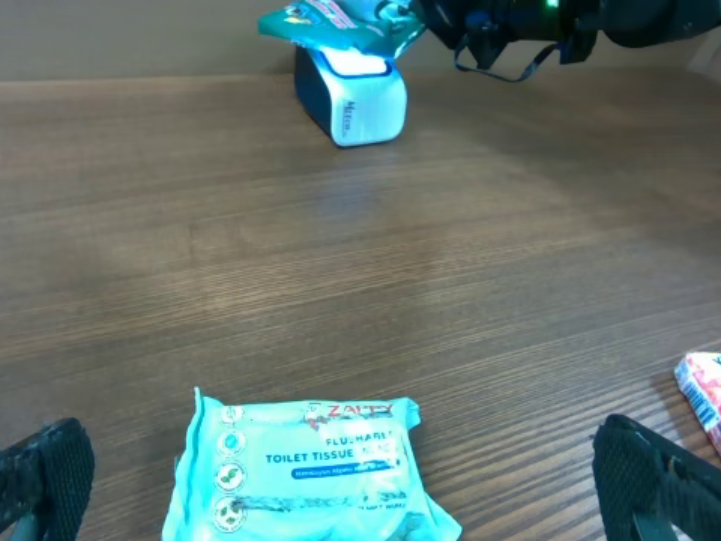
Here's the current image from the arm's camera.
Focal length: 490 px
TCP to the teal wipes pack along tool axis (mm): 86
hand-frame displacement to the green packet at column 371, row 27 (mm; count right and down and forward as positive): (24, -77, 429)
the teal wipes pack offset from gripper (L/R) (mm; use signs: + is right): -22
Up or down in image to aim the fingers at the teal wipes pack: down
